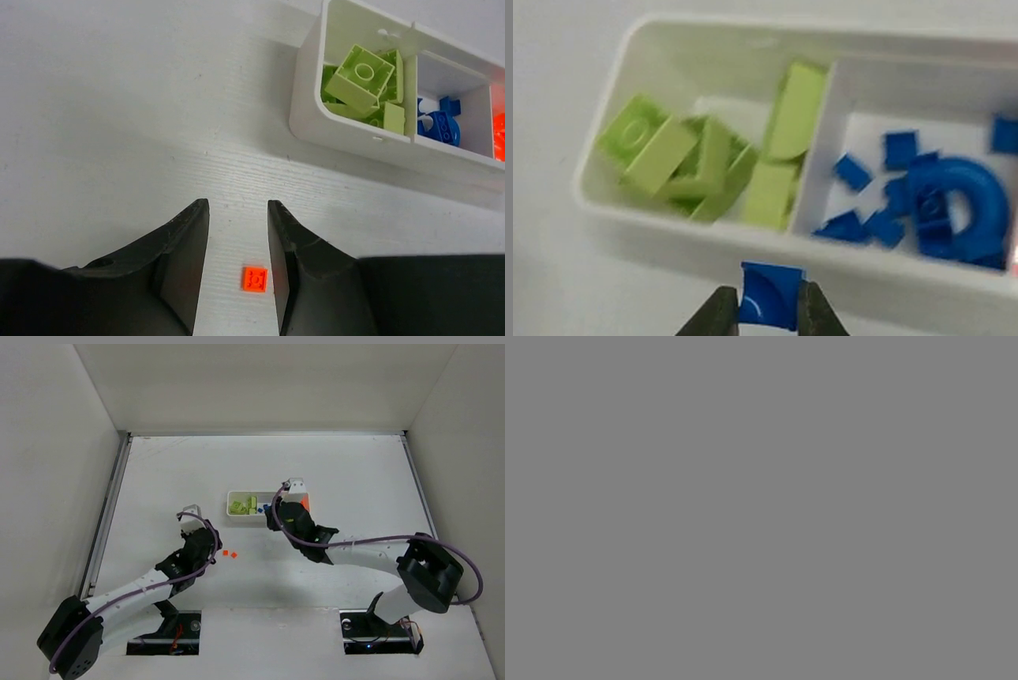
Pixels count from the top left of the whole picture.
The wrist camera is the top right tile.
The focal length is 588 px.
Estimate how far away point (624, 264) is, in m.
0.309
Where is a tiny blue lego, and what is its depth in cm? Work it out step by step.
Position in the image: (769, 295)
Opposite edges: (766, 325), (772, 266)
Apparent size = sqrt((772 - 766)^2 + (325 - 266)^2) = 59 px
Real size ≈ 1.5 cm
Depth = focal length * real size / apparent size = 588 * 1.5 / 59 = 14.9 cm
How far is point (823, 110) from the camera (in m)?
0.250
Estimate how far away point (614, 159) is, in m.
0.242
